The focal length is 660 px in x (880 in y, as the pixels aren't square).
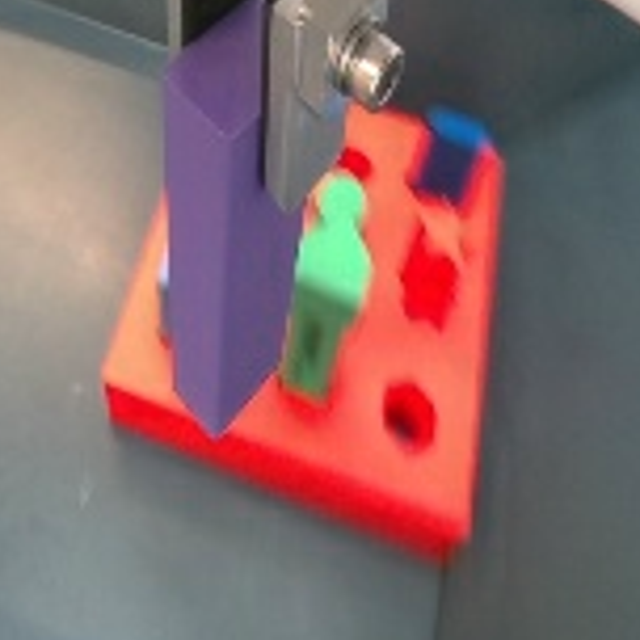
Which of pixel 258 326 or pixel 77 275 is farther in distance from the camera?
pixel 77 275

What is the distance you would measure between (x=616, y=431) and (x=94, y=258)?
1.175 ft

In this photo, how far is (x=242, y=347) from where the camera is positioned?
0.617 feet

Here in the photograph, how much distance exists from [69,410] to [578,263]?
35.8cm

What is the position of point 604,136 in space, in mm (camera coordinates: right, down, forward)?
(208, -103, 511)

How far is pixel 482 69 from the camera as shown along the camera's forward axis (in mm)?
538

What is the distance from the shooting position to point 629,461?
39.5 centimetres

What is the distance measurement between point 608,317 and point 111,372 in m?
0.314

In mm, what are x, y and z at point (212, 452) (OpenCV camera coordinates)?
(-71, 65, 431)

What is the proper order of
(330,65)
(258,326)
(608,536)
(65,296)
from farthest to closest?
1. (65,296)
2. (608,536)
3. (258,326)
4. (330,65)

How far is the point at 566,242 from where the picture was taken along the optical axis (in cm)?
49.1

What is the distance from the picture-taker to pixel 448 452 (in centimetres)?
41.9

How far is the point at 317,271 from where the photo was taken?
33.2 centimetres

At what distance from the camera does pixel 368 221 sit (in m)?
0.477

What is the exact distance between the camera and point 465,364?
44.4 cm

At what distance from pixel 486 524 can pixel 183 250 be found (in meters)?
0.322

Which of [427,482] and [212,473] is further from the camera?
[212,473]

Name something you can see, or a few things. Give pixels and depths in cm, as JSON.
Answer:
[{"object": "board", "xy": [284, 473], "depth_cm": 42.3}, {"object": "bar", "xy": [212, 280], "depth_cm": 16.2}]
